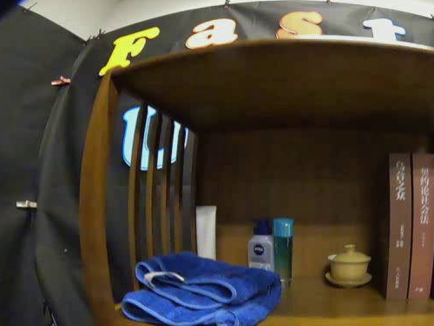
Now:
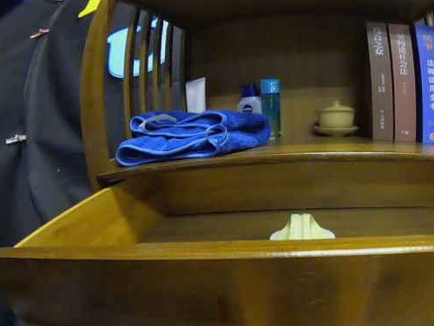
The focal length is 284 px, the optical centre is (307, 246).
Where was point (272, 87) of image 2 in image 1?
[285, 229]
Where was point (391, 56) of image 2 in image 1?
[412, 200]
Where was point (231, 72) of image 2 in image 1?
[243, 193]
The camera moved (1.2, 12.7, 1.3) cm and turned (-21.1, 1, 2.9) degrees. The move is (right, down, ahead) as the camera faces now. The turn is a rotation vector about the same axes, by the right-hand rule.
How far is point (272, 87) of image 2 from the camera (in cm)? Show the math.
Same point in image 1: (285, 229)
Lens distortion: too large to triangulate
Estimated depth: about 45.1 cm
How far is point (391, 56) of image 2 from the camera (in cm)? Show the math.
Same point in image 1: (412, 200)
Lens distortion: too large to triangulate
Estimated depth: about 36.1 cm
